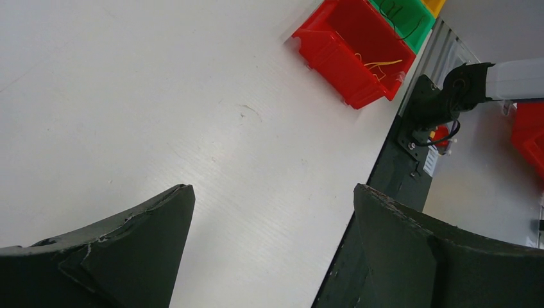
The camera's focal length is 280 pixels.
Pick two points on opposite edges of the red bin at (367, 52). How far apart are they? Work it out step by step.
True size ≈ 13.3 cm
Edges: (328, 81), (386, 22)
Size in pixels = sqrt((386 - 328)^2 + (81 - 22)^2) = 83 px
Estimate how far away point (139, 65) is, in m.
0.350
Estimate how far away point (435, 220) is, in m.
0.095
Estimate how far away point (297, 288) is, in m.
0.382
